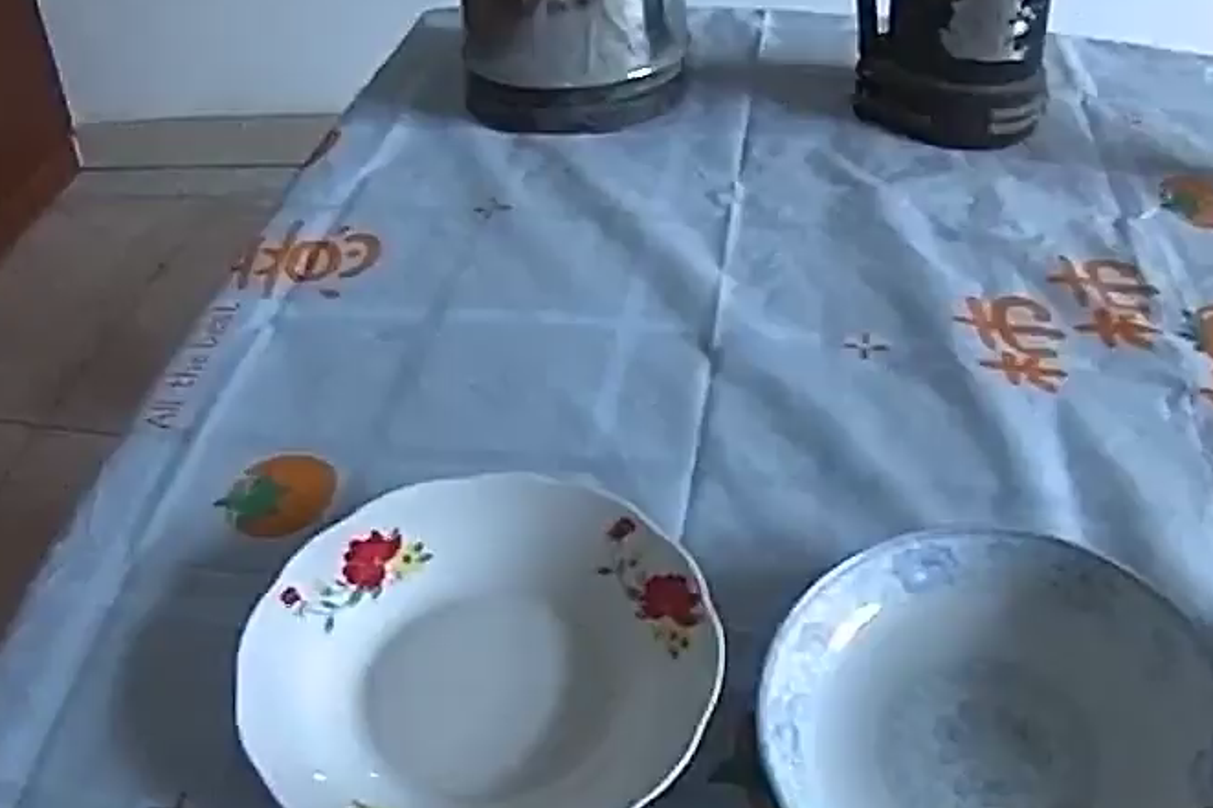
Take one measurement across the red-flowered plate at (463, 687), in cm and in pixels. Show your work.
Physical span ≈ 18.0 cm
Edges: (235, 701), (722, 645)
Apparent span = sqrt((722 - 235)^2 + (701 - 645)^2) = 490 px
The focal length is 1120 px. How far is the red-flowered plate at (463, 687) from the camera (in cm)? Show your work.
Distance from the camera = focal length * physical span / apparent span = 1120 * 18.0 / 490 = 41.1 cm
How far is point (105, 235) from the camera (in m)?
2.137
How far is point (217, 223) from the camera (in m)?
2.143
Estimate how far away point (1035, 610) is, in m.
0.428
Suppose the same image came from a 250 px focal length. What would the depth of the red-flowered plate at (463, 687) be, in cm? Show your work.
Distance from the camera = focal length * physical span / apparent span = 250 * 18.0 / 490 = 9.2 cm
